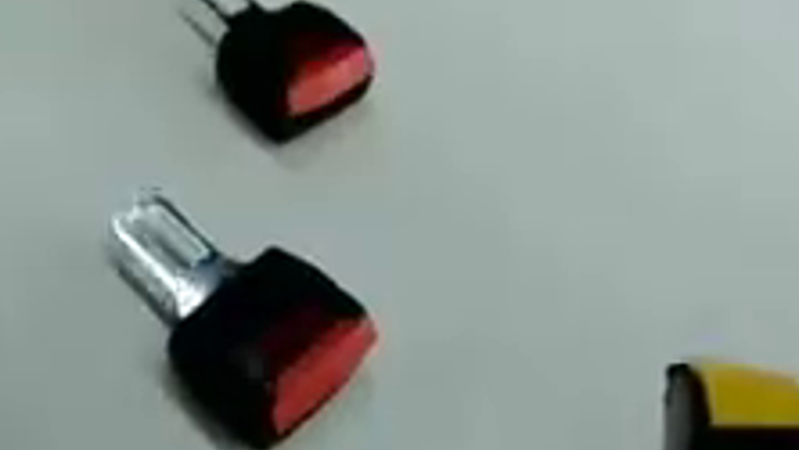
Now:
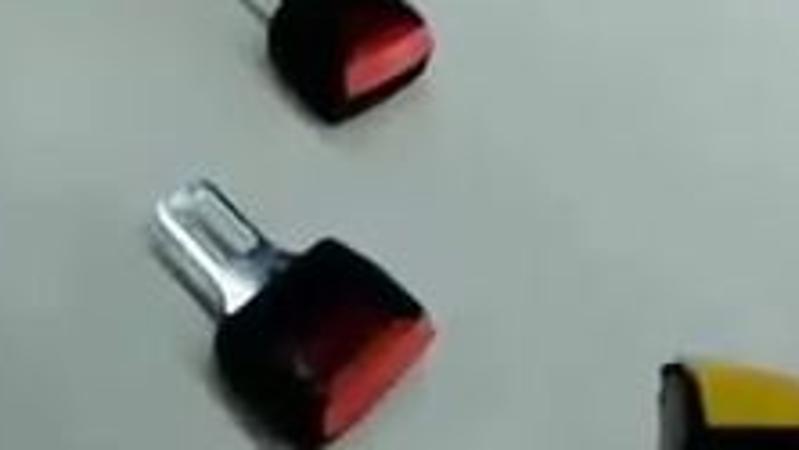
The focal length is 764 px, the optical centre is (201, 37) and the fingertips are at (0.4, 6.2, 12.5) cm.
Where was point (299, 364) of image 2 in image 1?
[251, 367]
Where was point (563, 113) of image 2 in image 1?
[508, 127]
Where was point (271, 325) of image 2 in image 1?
[223, 330]
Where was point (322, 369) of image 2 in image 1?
[271, 370]
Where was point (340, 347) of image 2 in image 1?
[287, 349]
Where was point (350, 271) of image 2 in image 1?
[296, 277]
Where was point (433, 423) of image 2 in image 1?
[386, 421]
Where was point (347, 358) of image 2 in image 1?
[293, 359]
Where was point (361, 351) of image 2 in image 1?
[307, 352]
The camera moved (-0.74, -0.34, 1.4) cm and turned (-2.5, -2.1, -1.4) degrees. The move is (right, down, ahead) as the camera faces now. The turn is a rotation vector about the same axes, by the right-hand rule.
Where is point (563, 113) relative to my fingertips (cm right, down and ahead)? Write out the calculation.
Same point in image 1: (508, 127)
Lens distortion: too large to triangulate
Depth ~ 28.9 cm
Right of the camera ~ 14.9 cm
Down from the camera ~ 3.1 cm
Offset = (right, down, depth) - fingertips = (14.9, 3.1, 28.9) - (0.4, 6.2, 12.5) = (14.5, -3.1, 16.4) cm
Is that point where the fingertips would close? no
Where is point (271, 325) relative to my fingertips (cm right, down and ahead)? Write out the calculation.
Same point in image 1: (223, 330)
Lens distortion: small
Corrected for the turn = (223, 330) rotated by (2.5, 2.1, 1.4) degrees = (244, 294)
Shift in y = 294 - 325 = -31 px
Pixels from centre = 294 - 37 = 257 px
Depth = (focal length * move down - pixels from centre * move ahead) / shift = (764 * (-0.34) - 257 * 1.4) / (-31) = (-259.76 - 359.8) / (-31) = -619.56 / (-31) = 20.0 cm
Right of the camera ~ 2.0 cm
Down from the camera ~ 8.0 cm
Offset = (right, down, depth) - fingertips = (2.0, 8.0, 20.0) - (0.4, 6.2, 12.5) = (1.6, 1.8, 7.5) cm
Is that point where the fingertips would close? no
